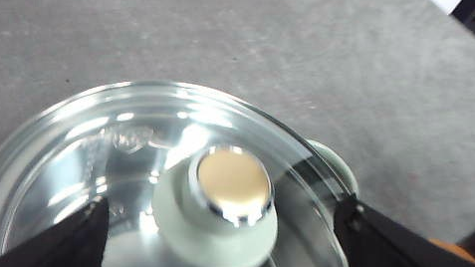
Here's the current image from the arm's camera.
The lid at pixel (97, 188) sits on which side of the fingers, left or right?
Left
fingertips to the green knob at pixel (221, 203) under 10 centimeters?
Yes
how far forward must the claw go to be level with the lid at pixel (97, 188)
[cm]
~15.5 centimeters
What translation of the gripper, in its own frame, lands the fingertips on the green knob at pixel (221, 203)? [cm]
0.1 centimeters to the left, 4.1 centimeters down, 7.1 centimeters forward
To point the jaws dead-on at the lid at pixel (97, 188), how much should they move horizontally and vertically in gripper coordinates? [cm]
8.5 centimeters to the left, 7.9 centimeters down
